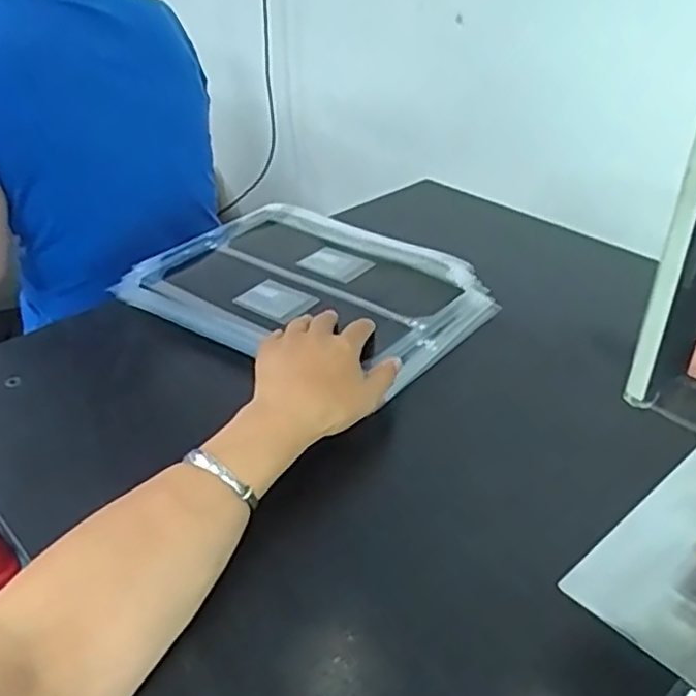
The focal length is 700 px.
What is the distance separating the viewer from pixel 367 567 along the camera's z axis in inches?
19.01

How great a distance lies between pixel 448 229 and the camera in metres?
0.91

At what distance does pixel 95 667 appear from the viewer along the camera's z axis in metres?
0.34

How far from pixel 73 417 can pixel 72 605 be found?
254mm

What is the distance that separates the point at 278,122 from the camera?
1592mm

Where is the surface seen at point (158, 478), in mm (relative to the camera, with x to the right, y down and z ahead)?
(-116, 80, 424)

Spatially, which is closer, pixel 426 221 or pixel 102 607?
pixel 102 607

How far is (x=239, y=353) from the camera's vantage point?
63.4 centimetres

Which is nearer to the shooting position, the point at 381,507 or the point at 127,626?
the point at 127,626

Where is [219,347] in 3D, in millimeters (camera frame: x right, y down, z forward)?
(-117, 0, 636)

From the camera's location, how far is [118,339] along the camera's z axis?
2.042 ft

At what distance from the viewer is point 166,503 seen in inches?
15.72

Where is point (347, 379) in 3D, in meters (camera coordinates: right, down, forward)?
(-0.001, 0.023, 0.510)

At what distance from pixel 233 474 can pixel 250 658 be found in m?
0.11

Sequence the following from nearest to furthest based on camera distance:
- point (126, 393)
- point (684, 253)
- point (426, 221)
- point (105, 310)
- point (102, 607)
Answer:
point (684, 253) < point (102, 607) < point (126, 393) < point (105, 310) < point (426, 221)

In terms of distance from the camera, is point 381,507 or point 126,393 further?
point 126,393

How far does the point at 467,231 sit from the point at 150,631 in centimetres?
67.7

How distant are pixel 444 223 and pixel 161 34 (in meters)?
0.42

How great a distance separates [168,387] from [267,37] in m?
1.08

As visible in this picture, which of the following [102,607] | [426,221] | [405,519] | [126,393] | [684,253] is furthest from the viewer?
[426,221]

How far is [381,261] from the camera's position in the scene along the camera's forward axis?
0.71m

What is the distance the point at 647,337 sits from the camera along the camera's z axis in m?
0.34

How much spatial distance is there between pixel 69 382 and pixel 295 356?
0.21 m
